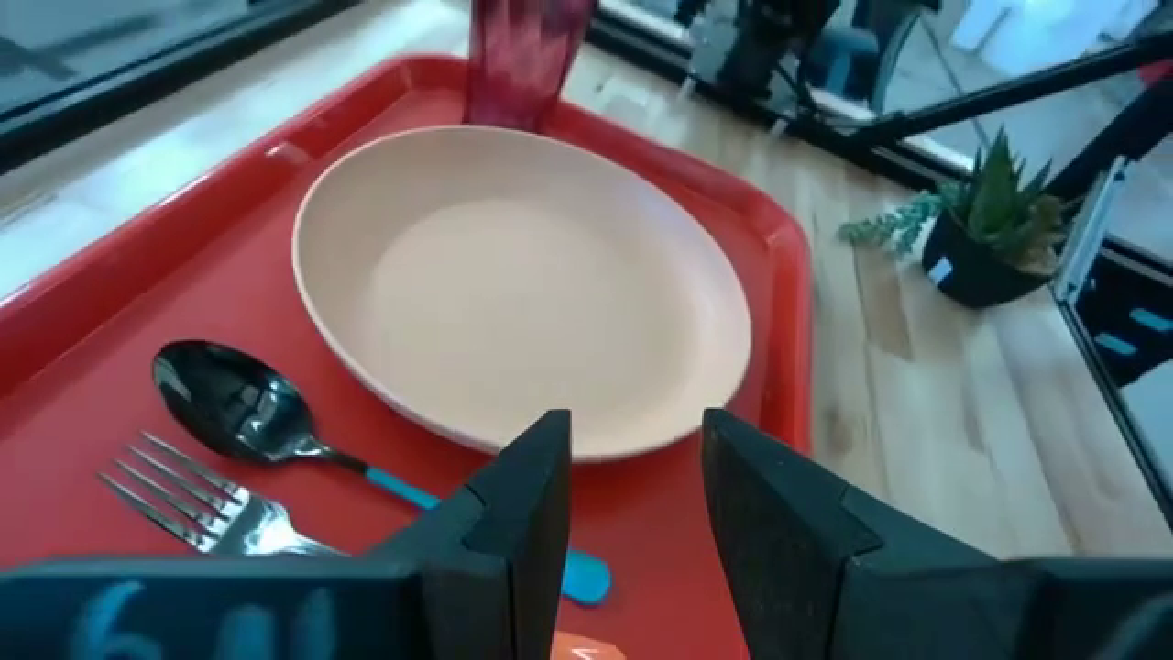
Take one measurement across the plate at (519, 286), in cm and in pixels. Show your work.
Physical size ~ 23.7 cm
Edges: (297, 221), (744, 370)
Size in the image = sqrt((744 - 297)**2 + (370 - 221)**2) = 471 px
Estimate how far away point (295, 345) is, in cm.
28.5
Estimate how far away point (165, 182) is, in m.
0.327
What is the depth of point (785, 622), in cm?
7.3
